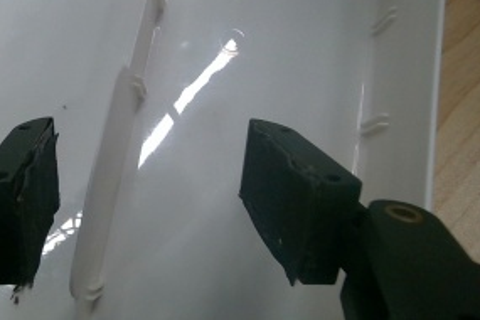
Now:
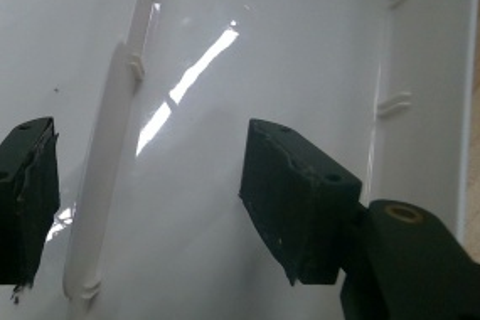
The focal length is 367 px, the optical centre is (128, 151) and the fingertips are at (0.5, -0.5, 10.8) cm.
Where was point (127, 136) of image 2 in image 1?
[129, 152]
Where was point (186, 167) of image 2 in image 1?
[185, 178]
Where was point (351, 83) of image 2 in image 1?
[336, 103]
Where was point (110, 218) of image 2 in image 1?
[114, 225]
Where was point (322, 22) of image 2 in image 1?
[310, 47]
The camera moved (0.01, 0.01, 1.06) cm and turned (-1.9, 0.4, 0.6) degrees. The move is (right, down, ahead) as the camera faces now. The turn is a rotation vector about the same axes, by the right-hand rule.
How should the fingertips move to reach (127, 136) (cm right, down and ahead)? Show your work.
Same point in image 1: (129, 152)
Lens distortion: small
With the camera's turn undone = (129, 152) rotated by (1.9, -0.4, -0.6) degrees = (126, 140)
Disparity in y = 140 - 136 = 4 px, too small to triangulate
Depth by eye ≈ 12.7 cm
Right of the camera = (x - centre x) × depth / focal length = (127 - 128) × 12.7 / 367 = 0.0 cm
Down from the camera = (y - centre y) × depth / focal length = (136 - 151) × 12.7 / 367 = -0.5 cm
From the fingertips = (right, down, depth) - fingertips = (0.0, -0.5, 12.7) - (0.5, -0.5, 10.8) = (-0.5, 0.0, 1.9) cm
Between the fingers? no
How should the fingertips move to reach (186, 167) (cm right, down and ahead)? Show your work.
Same point in image 1: (185, 178)
Lens distortion: small
With the camera's turn undone = (185, 178) rotated by (1.9, -0.4, -0.6) degrees = (182, 165)
Disparity in x = 182 - 186 = -4 px, too small to triangulate
Depth by eye ≈ 12.2 cm
Right of the camera = (x - centre x) × depth / focal length = (186 - 128) × 12.2 / 367 = 1.9 cm
Down from the camera = (y - centre y) × depth / focal length = (167 - 151) × 12.2 / 367 = 0.5 cm
From the fingertips = (right, down, depth) - fingertips = (1.9, 0.5, 12.2) - (0.5, -0.5, 10.8) = (1.4, 1.0, 1.4) cm
Between the fingers? maybe
